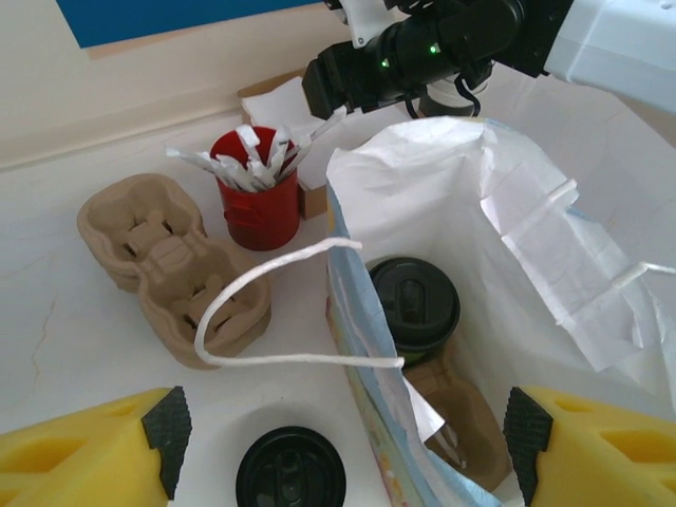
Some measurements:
lens-to-takeout coffee near x=413, y=302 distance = 351 millimetres
spatial distance the takeout coffee near x=413, y=302 to the spot at pixel x=527, y=216 = 122 millimetres
farther one between the spot at pixel x=503, y=440 and the spot at pixel x=7, y=143 = The spot at pixel x=7, y=143
range the spot at pixel x=223, y=339 to the white bag near x=528, y=244 = 255 millimetres
